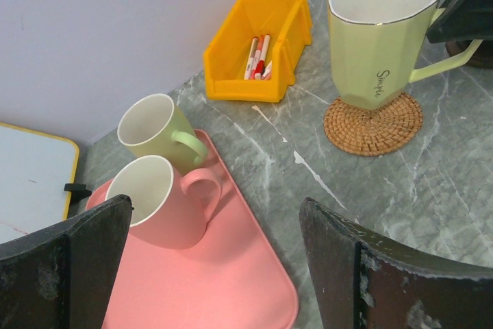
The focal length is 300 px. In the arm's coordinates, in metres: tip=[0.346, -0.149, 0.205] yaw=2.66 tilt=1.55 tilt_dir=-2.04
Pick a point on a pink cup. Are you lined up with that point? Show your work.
Pink cup: pixel (171, 218)
Where the gripper would land if it went straight down: (290, 292)
Gap right in the image ≈ -0.094 m
Gap up in the image ≈ 0.059 m
Image right, in the arm's axes = (cos(yaw), sin(yaw)) = (cos(2.66), sin(2.66)) = (-0.886, 0.463)
Image up, in the arm's axes = (-sin(yaw), cos(yaw)) = (-0.463, -0.886)
Move = gap right × image right + gap up × image up = -0.094 × (-0.886, 0.463) + 0.059 × (-0.463, -0.886) = (0.056, -0.096) m
Goal = tip + move = (0.346, -0.149) + (0.056, -0.096) = (0.402, -0.245) m
Length of the move = √(0.056² + (-0.096)²) = 0.111 m
Lined up (within 0.02 m)? 0.111 ≥ 0.02, so no
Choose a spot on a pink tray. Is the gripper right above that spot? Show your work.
Pink tray: pixel (217, 286)
Where the gripper would land if it went straight down: (290, 292)
Gap right in the image ≈ -0.079 m
Gap up in the image ≈ 0.015 m
Image right, in the arm's axes = (cos(yaw), sin(yaw)) = (cos(2.66), sin(2.66)) = (-0.886, 0.463)
Image up, in the arm's axes = (-sin(yaw), cos(yaw)) = (-0.463, -0.886)
Move = gap right × image right + gap up × image up = -0.079 × (-0.886, 0.463) + 0.015 × (-0.463, -0.886) = (0.063, -0.050) m
Goal = tip + move = (0.346, -0.149) + (0.063, -0.050) = (0.409, -0.199) m
Length of the move = √(0.063² + (-0.050)²) = 0.080 m
Lined up (within 0.02 m)? 0.080 ≥ 0.02, so no
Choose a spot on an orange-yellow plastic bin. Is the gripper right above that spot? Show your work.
Orange-yellow plastic bin: pixel (276, 17)
Where the gripper would land if it went straight down: (290, 292)
Gap right in the image ≈ 0.039 m, ignoring height (the point only appears left of the landing spot because of the viewpoint)
Gap up in the image ≈ 0.413 m
Image right, in the arm's axes = (cos(yaw), sin(yaw)) = (cos(2.66), sin(2.66)) = (-0.886, 0.463)
Image up, in the arm's axes = (-sin(yaw), cos(yaw)) = (-0.463, -0.886)
Move = gap right × image right + gap up × image up = 0.039 × (-0.886, 0.463) + 0.413 × (-0.463, -0.886) = (-0.226, -0.348) m
Goal = tip + move = (0.346, -0.149) + (-0.226, -0.348) = (0.120, -0.497) m
Length of the move = √((-0.226)² + (-0.348)²) = 0.415 m
Lined up (within 0.02 m)? 0.415 ≥ 0.02, so no
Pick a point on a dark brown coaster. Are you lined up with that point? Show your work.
Dark brown coaster: pixel (368, 133)
Where the gripper would land if it went straight down: (290, 292)
Gap right in the image ≈ 0.114 m
Gap up in the image ≈ 0.164 m
Image right, in the arm's axes = (cos(yaw), sin(yaw)) = (cos(2.66), sin(2.66)) = (-0.886, 0.463)
Image up, in the arm's axes = (-sin(yaw), cos(yaw)) = (-0.463, -0.886)
Move = gap right × image right + gap up × image up = 0.114 × (-0.886, 0.463) + 0.164 × (-0.463, -0.886) = (-0.177, -0.093) m
Goal = tip + move = (0.346, -0.149) + (-0.177, -0.093) = (0.169, -0.242) m
Length of the move = √((-0.177)² + (-0.093)²) = 0.200 m
Lined up (within 0.02 m)? 0.200 ≥ 0.02, so no
